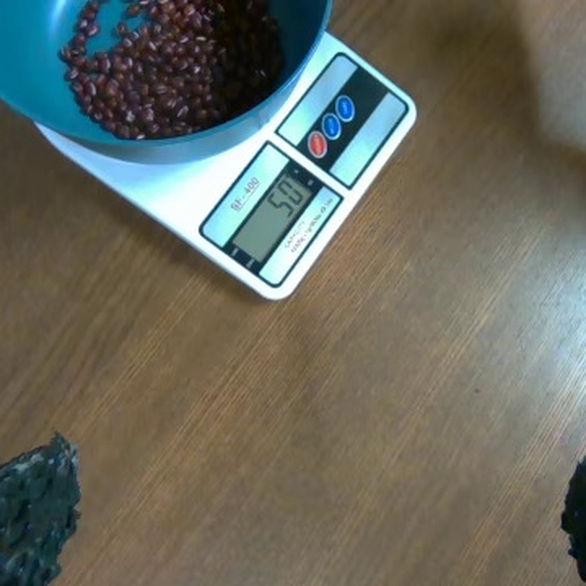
the scale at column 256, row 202 forward separation from the jaw tips along the approach axis - 223 millimetres
side offset from the gripper to the scale - 42 millimetres to the left
